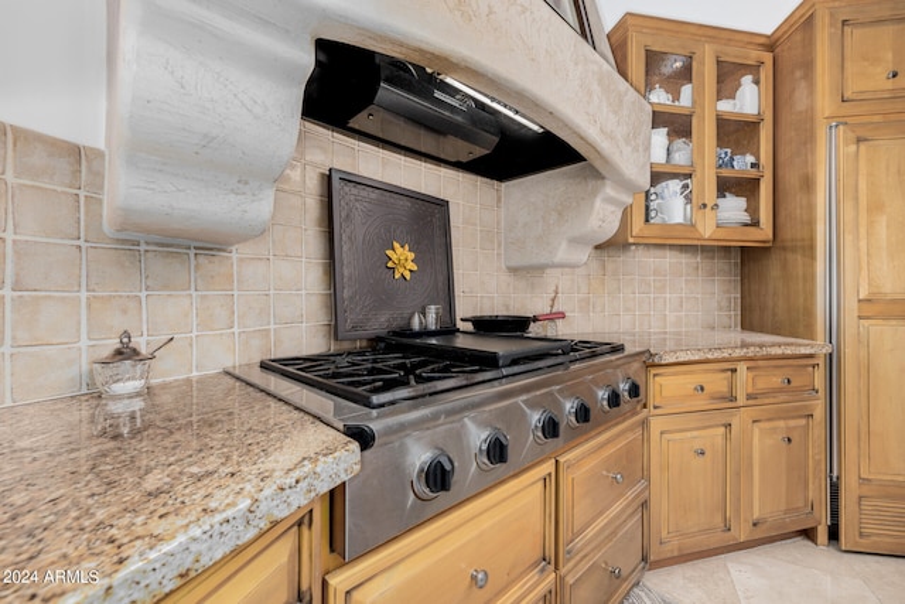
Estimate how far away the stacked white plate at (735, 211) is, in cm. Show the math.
Opposite edges: (716, 215), (750, 215)
True size ≈ 17.8 cm
Size in the image = 750 − 716 = 34 px
Focal length ≈ 390 px
Depth = focal length × true size / size in the image = 390 × 17.8 / 34 = 204.2 cm
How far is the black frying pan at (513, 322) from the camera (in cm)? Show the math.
Opposite edges: (462, 321), (566, 316)
True size ≈ 39.2 cm
Size in the image = √((566 − 462)² + (321 − 316)²) = 104 px
Depth = focal length × true size / size in the image = 390 × 39.2 / 104 = 147.0 cm
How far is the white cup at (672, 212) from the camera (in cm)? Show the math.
Opposite edges: (656, 208), (685, 208)
True size ≈ 14.2 cm
Size in the image = 685 − 656 = 29 px
Depth = focal length × true size / size in the image = 390 × 14.2 / 29 = 191.0 cm
